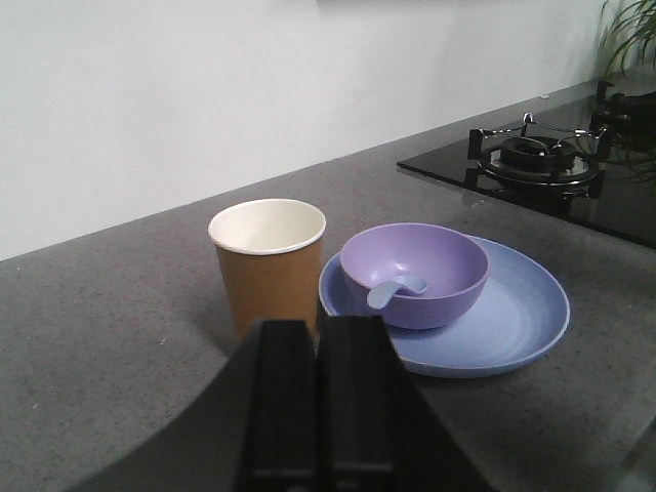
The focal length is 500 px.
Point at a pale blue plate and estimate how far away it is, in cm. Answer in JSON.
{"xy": [518, 318], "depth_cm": 45.2}
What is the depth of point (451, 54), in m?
1.018
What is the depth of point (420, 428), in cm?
8.0
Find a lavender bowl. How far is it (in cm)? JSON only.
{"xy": [447, 258], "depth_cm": 50.6}
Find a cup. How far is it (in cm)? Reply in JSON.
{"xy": [268, 240], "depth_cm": 42.0}
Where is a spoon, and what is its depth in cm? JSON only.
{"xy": [381, 294], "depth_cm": 38.3}
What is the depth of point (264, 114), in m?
0.777
